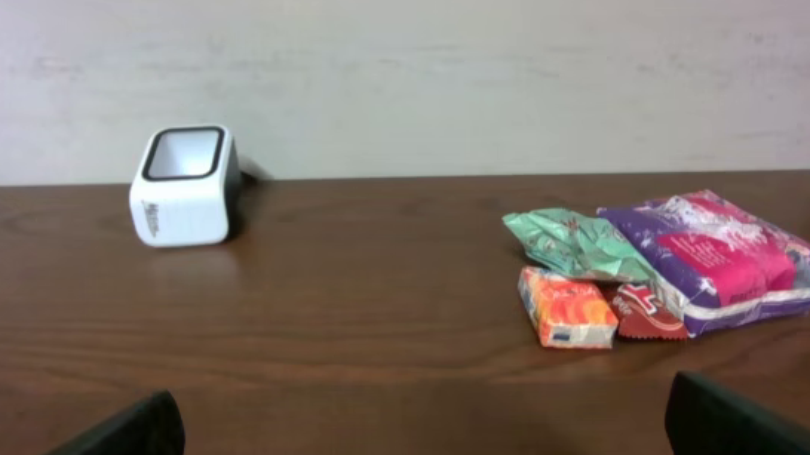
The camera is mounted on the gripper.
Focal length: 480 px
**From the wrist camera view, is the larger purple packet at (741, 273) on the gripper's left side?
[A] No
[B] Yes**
[A]

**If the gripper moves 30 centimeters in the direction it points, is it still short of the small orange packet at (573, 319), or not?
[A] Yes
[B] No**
[B]

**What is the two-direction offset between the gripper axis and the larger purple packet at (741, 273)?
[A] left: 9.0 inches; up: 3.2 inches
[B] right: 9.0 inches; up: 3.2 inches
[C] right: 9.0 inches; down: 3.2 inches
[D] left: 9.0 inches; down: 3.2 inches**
[C]

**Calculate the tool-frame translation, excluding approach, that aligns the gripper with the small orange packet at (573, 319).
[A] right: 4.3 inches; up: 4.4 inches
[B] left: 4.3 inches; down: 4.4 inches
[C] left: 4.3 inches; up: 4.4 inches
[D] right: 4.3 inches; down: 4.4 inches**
[D]

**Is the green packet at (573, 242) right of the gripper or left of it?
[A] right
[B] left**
[A]

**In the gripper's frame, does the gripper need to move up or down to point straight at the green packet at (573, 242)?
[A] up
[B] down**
[B]

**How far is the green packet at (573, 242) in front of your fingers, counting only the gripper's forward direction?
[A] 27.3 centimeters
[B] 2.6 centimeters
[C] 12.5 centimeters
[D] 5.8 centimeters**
[A]

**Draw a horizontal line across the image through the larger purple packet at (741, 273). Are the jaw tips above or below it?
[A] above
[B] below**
[B]

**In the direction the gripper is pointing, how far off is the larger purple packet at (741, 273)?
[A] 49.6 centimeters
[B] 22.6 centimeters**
[B]

